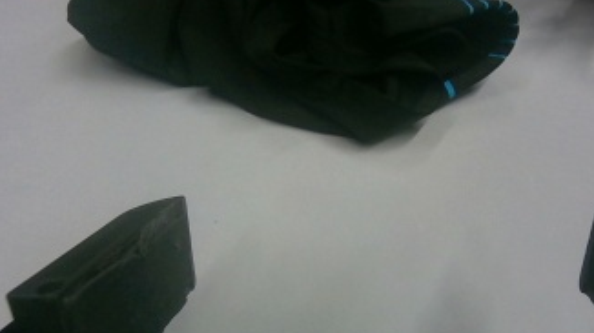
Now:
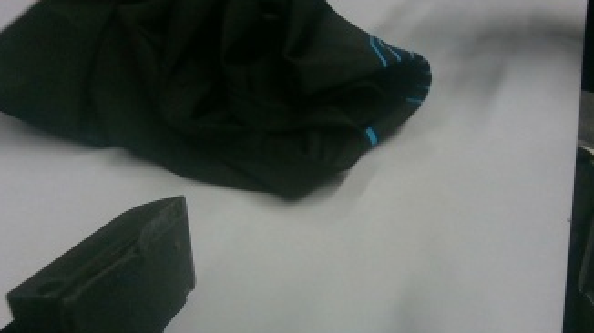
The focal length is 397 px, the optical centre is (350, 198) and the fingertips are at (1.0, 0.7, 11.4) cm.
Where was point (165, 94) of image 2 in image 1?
[248, 29]
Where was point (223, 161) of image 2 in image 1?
[299, 101]
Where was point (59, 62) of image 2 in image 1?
out of view
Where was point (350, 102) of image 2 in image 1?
[432, 51]
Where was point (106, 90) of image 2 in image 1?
[192, 28]
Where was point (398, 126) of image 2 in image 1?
[478, 82]
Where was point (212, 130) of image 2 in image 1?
[291, 65]
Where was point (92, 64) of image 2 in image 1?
[181, 2]
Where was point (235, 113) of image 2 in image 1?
[315, 56]
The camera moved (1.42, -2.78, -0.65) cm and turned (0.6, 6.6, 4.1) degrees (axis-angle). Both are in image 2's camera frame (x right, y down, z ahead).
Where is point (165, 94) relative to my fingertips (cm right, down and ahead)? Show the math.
Same point in image 1: (248, 29)
Lens distortion: small
Without the rotation = (248, 29) rotated by (-0.6, -6.6, -4.1) degrees = (186, 37)
Disparity in y = 37 - 94 = -57 px
Pixels from centre = 37 - 198 = -161 px
Depth = (focal length * move down - pixels from centre * move ahead) / disparity = (397 * (-2.78) - (-161) * (-0.65)) / (-57) = (-1103.66 - 104.65) / (-57) = -1208.31 / (-57) = 21.2 cm
Right of the camera = (x - centre x) * depth / focal length = (165 - 350) * 21.2 / 397 = -9.9 cm
Down from the camera = (y - centre y) * depth / focal length = (94 - 198) * 21.2 / 397 = -5.6 cm
Offset = (right, down, depth) - fingertips = (-9.9, -5.6, 21.2) - (1.0, 0.7, 11.4) = (-10.9, -6.3, 9.8) cm
Between the fingers? no
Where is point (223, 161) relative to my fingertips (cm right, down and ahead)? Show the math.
Same point in image 1: (299, 101)
Lens distortion: small
Without the rotation = (299, 101) rotated by (-0.6, -6.6, -4.1) degrees = (245, 109)
Disparity in y = 109 - 161 = -52 px
Pixels from centre = 109 - 198 = -89 px
Depth = (focal length * move down - pixels from centre * move ahead) / disparity = (397 * (-2.78) - (-89) * (-0.65)) / (-52) = (-1103.66 - 57.85) / (-52) = -1161.51 / (-52) = 22.3 cm
Right of the camera = (x - centre x) * depth / focal length = (223 - 350) * 22.3 / 397 = -7.1 cm
Down from the camera = (y - centre y) * depth / focal length = (161 - 198) * 22.3 / 397 = -2.1 cm
Offset = (right, down, depth) - fingertips = (-7.1, -2.1, 22.3) - (1.0, 0.7, 11.4) = (-8.1, -2.8, 10.9) cm
Between the fingers? no
